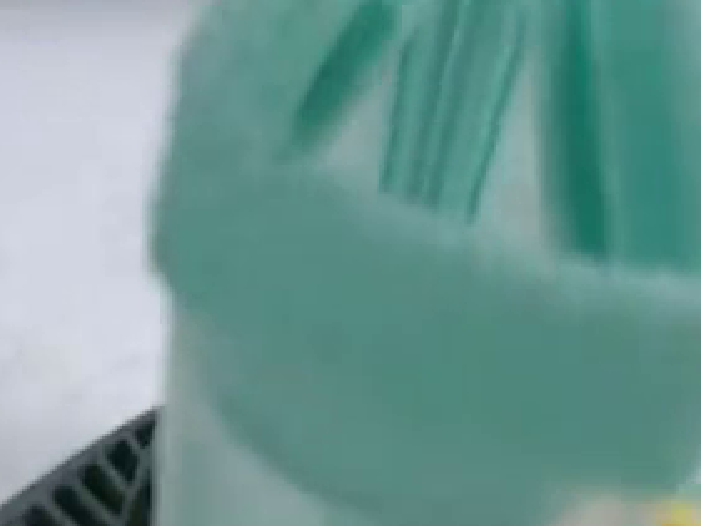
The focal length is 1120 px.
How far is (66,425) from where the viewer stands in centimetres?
30.7

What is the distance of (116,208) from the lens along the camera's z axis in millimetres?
371

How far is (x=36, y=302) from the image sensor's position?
33.8 cm

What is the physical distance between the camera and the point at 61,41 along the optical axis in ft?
1.432

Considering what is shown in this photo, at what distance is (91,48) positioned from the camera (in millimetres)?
434

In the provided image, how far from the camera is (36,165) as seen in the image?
0.382 metres

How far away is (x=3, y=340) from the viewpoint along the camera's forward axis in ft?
1.071
